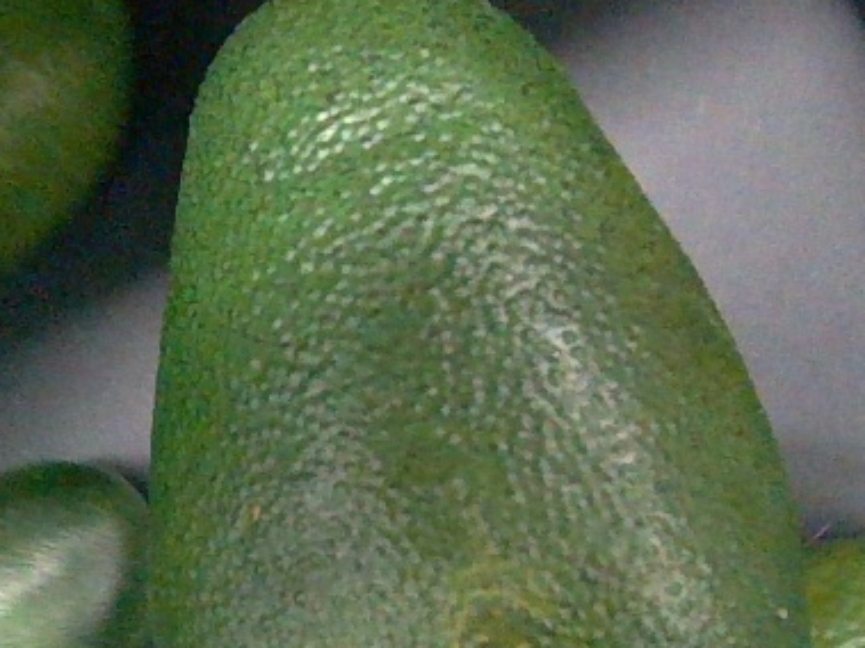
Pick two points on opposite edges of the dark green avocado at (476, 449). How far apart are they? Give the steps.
Actual span ≈ 4.8 cm
Edge pixels: (151, 449), (777, 449)
Span in pixels = 777 - 151 = 626 px
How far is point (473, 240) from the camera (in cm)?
6.1
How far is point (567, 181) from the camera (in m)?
0.065
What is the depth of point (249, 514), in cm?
6.2
